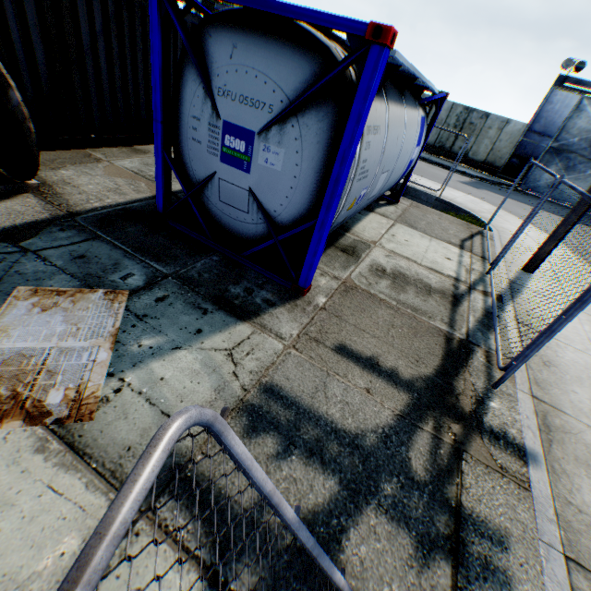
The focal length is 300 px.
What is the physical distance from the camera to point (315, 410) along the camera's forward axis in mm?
2902

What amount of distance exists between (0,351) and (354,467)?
326 centimetres

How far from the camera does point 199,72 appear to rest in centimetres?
358

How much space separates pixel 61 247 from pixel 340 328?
3838 millimetres

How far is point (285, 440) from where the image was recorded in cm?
260

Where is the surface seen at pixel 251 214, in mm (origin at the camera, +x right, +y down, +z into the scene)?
(-623, -1148, 4199)

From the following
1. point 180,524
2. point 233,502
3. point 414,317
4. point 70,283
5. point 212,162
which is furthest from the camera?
point 414,317

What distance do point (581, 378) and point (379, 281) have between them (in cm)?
327

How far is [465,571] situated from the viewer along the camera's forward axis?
2164mm

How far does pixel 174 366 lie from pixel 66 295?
156 centimetres

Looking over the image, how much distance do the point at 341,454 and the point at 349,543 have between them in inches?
24.3

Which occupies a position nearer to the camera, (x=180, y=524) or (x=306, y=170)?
(x=180, y=524)

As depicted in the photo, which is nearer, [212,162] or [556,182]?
[212,162]

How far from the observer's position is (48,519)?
1.85 m

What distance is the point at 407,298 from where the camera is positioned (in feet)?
16.4

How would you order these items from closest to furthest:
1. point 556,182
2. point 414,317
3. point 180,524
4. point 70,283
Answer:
point 180,524, point 70,283, point 414,317, point 556,182

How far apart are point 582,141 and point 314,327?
25.1m

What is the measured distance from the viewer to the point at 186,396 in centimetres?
269

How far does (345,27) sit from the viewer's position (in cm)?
271

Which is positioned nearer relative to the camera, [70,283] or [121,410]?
[121,410]

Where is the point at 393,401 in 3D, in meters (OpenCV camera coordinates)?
(1.07, 1.15, 3.23)

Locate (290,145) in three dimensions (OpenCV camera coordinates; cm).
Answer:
(-6, -178, 350)

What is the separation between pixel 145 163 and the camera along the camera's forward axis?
690cm
